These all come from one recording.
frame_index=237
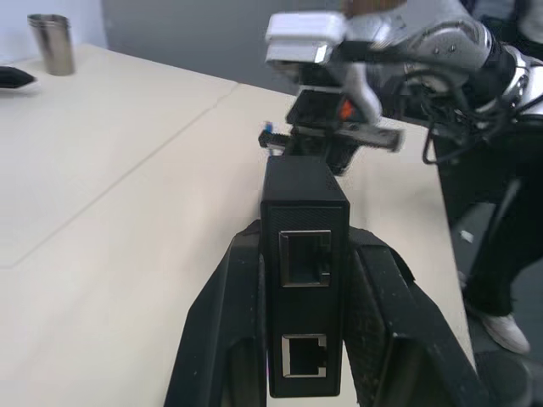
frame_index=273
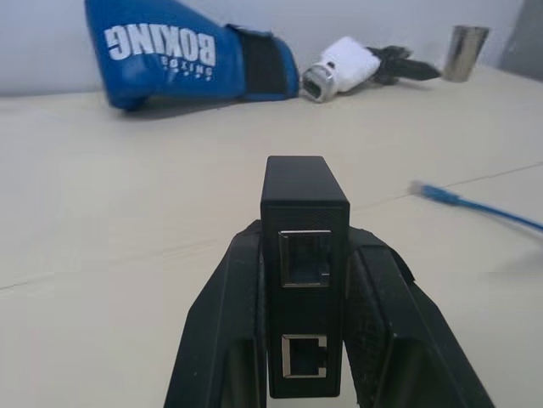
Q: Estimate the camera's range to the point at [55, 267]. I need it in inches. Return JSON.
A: {"value_in": 8.4}
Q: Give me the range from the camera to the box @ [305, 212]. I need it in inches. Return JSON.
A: {"value_in": 2.9}
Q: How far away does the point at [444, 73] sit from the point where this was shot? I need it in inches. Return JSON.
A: {"value_in": 22.9}
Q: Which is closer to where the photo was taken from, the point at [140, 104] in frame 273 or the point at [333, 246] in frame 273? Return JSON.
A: {"value": "point at [333, 246] in frame 273"}
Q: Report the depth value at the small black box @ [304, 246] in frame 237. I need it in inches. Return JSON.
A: {"value_in": 2.9}
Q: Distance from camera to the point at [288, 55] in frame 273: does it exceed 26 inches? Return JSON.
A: {"value": false}
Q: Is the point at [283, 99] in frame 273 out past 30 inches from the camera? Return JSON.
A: {"value": false}
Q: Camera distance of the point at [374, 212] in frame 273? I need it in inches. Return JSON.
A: {"value_in": 10.4}
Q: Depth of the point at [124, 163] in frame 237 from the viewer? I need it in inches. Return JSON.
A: {"value_in": 15.4}
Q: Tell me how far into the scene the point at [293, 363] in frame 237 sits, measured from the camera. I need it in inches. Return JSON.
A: {"value_in": 3.2}
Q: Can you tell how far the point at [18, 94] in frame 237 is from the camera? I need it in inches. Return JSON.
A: {"value_in": 19.3}
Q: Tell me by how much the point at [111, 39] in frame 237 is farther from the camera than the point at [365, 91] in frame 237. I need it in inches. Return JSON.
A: {"value_in": 20.3}
